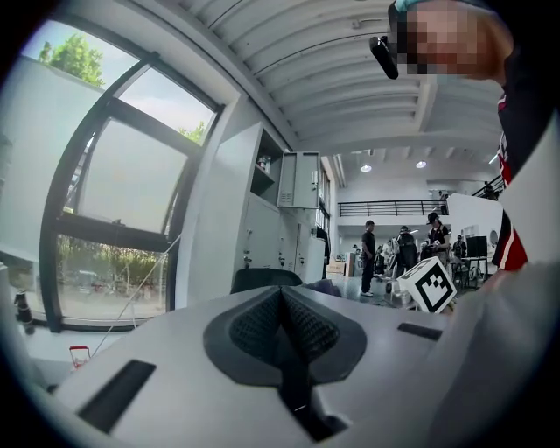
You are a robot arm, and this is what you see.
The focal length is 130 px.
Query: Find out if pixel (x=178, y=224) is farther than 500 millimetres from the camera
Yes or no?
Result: Yes
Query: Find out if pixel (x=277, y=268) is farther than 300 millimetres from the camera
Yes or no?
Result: Yes
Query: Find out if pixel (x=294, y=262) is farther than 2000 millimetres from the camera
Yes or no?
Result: No
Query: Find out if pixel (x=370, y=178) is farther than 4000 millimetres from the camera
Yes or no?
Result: Yes
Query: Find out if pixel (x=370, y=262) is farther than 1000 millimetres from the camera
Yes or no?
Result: Yes
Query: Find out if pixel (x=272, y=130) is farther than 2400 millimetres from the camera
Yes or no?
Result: No
